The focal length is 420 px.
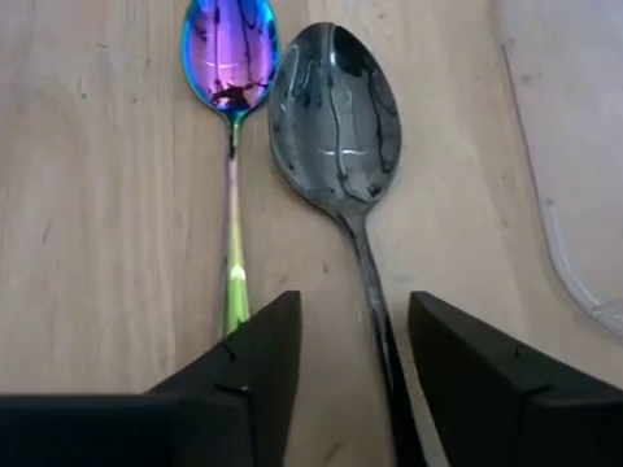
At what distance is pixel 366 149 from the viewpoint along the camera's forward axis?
11.1 cm

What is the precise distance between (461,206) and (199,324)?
7.8 cm

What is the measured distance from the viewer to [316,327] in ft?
0.342

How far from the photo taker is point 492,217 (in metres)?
0.118

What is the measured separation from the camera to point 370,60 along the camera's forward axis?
11.4 cm

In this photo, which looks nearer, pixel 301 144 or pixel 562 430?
pixel 562 430

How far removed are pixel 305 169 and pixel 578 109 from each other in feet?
0.305

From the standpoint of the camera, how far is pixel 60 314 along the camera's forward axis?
0.100 meters

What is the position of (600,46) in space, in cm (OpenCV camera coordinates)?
(9.9, -6.5, 14.3)

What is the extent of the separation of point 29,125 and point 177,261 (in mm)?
58

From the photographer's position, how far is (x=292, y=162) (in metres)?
0.110

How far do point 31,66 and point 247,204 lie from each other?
3.01 inches

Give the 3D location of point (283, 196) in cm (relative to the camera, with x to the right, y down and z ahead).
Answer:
(-0.8, -1.0, 11.5)

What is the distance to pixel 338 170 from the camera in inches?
4.32

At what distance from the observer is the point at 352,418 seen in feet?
0.321

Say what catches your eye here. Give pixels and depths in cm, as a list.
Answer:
- iridescent purple spoon [230, 59]: 12.0 cm

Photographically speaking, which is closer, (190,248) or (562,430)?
(562,430)
